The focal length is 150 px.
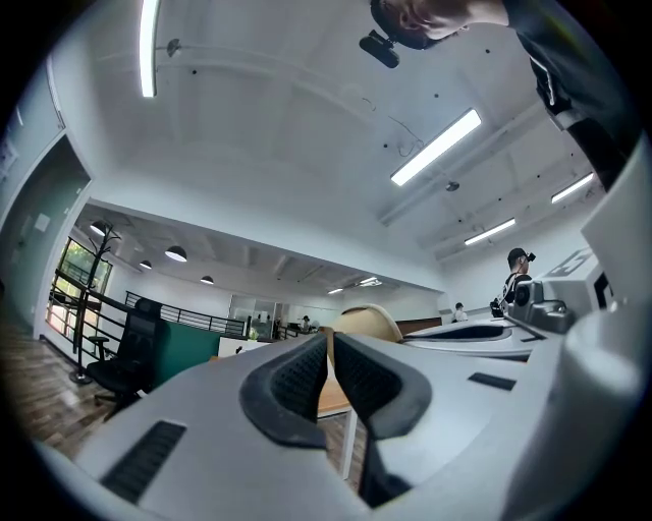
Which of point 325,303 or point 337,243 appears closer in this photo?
point 337,243

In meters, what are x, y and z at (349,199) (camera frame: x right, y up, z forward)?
(0.474, 1.229, 2.990)

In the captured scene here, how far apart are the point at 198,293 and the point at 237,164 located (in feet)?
18.063

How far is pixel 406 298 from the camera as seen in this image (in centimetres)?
511.0

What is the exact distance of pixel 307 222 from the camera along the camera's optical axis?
231.6 centimetres

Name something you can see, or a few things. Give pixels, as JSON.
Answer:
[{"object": "container", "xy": [368, 320]}]

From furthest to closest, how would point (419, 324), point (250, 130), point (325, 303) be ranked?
point (325, 303)
point (419, 324)
point (250, 130)

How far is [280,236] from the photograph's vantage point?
2.014m

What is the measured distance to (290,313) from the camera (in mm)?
5570

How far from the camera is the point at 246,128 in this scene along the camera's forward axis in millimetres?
1762

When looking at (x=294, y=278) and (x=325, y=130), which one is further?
(x=294, y=278)

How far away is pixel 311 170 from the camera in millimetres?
2501

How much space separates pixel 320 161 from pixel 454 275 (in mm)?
4716

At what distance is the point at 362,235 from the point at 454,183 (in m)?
1.711

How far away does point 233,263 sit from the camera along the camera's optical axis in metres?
5.762

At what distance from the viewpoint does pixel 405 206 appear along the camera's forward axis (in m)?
2.752

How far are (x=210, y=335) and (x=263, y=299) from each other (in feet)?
16.275

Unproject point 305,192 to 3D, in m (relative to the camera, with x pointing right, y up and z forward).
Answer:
(-0.369, 1.159, 2.501)
